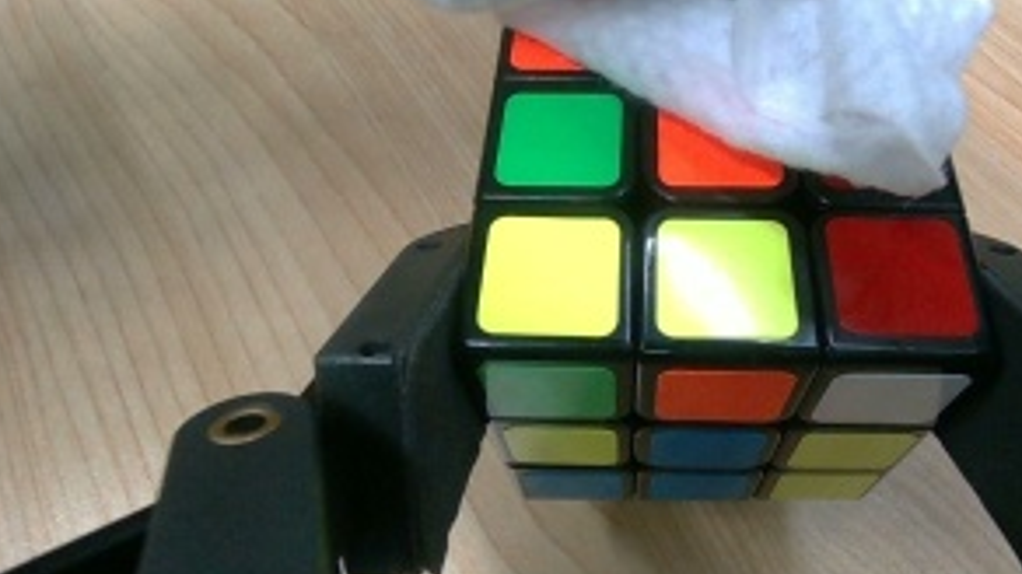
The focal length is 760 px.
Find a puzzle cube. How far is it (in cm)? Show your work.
Location: (726, 278)
Opposite edges: (474, 259), (984, 325)
Span in pixels = √((984 - 474)² + (325 - 259)²) = 514 px
Physical span ≈ 4.8 cm
Distance = focal length × physical span / span in pixels = 760 × 4.8 / 514 = 7.1 cm
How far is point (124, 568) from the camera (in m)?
0.061
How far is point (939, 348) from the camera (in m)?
0.069
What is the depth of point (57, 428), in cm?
15.4
